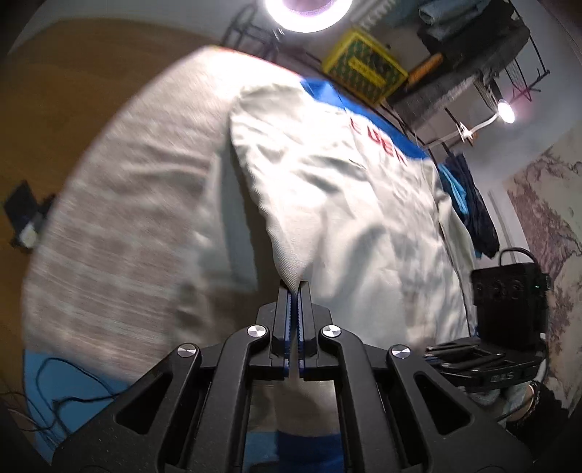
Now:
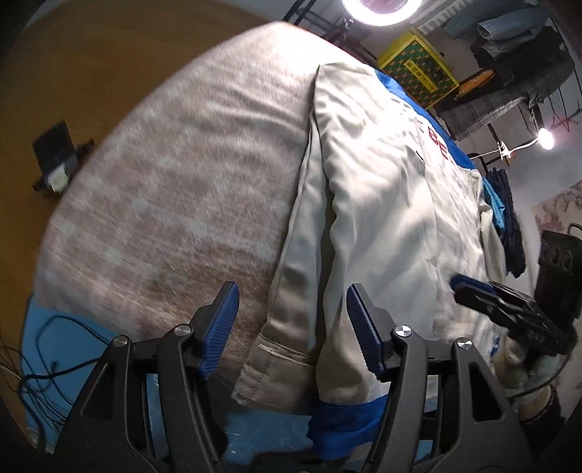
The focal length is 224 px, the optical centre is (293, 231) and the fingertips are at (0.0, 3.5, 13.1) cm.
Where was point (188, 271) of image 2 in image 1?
[118, 316]
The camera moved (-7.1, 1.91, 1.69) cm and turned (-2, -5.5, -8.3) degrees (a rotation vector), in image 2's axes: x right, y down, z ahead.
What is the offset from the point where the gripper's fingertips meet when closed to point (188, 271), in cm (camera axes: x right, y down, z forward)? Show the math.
Same point in image 1: (118, 316)
Lens distortion: too large to triangulate
Estimated depth ≈ 13.1 cm
Right of the camera ≈ -6.8 cm
Down from the camera ≈ 2.6 cm
Offset = (right, down, depth) - fingertips = (-6.8, 2.6, 13.1) - (0.0, 3.5, 13.1) = (-6.8, -0.9, 0.0) cm
If I closed now, would that point be between the fingertips? no
